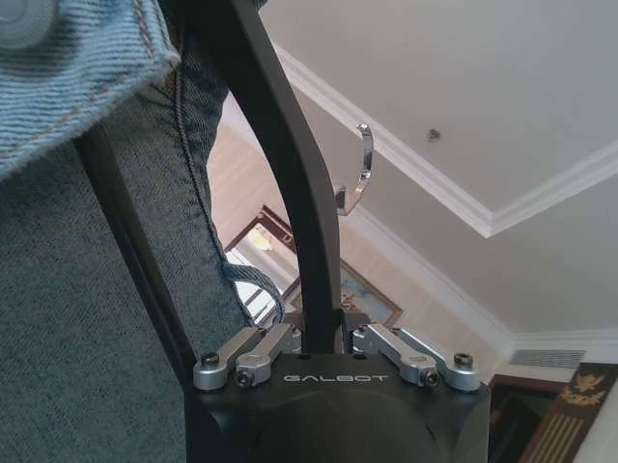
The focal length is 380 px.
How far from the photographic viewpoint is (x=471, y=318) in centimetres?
325.7

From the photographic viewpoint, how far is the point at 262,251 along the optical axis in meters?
3.254

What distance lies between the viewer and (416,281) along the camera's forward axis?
3.313 metres

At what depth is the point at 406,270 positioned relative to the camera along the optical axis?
131.14 inches

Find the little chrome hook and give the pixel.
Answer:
(368, 154)

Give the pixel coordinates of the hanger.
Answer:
(281,174)

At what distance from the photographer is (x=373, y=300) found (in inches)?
127.31
